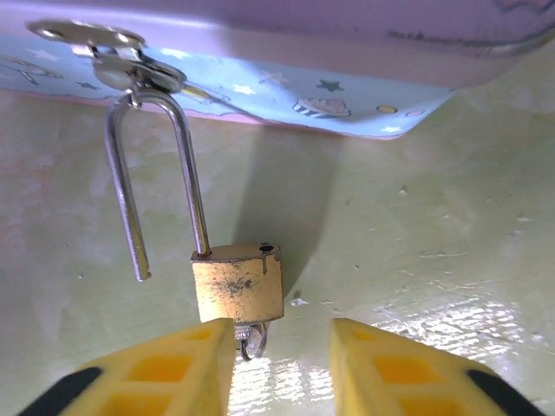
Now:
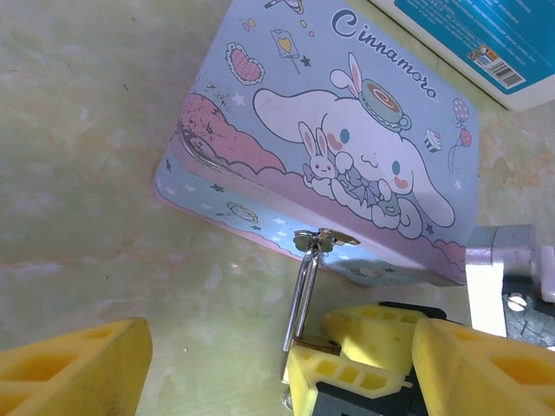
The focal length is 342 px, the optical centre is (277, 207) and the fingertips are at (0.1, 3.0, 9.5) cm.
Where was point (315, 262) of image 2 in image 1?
[169, 110]
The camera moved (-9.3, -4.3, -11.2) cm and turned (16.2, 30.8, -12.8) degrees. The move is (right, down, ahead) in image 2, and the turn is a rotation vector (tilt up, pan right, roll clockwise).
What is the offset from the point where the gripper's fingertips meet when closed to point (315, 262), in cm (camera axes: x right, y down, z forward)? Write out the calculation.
Match in image 1: (169, 110)
Lens distortion: small
Without the rotation = (169, 110) rotated by (-16.2, -30.8, 12.8) degrees = (-62, 140)
Parallax in x = -62 - 315 = -377 px
Pixels from centre = -62 - 277 = -339 px
Depth = (focal length · move right - pixels from centre · move ahead) / parallax = (342 · (-9.3) - (-339) · (-11.2)) / (-377) = (-3180.6 - 3796.8) / (-377) = -6977.4 / (-377) = 18.5 cm
Right of the camera = (x - centre x) · depth / focal length = (315 - 277) · 18.5 / 342 = 2.1 cm
Down from the camera = (y - centre y) · depth / focal length = (262 - 207) · 18.5 / 342 = 3.0 cm
From the fingertips = (right, down, depth) - fingertips = (2.1, 3.0, 18.5) - (0.1, 3.0, 9.5) = (2.0, 0.0, 9.0) cm
Between the fingers? no
